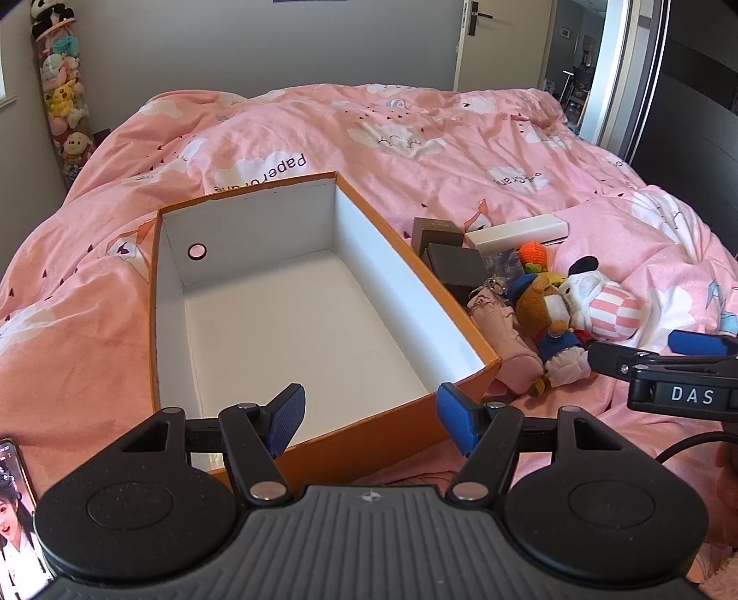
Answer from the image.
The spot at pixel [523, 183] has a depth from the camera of 0.658 meters.
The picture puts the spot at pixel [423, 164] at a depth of 0.623 meters.
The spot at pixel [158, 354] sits 0.211 meters from the camera.
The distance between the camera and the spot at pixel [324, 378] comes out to 0.333 meters.
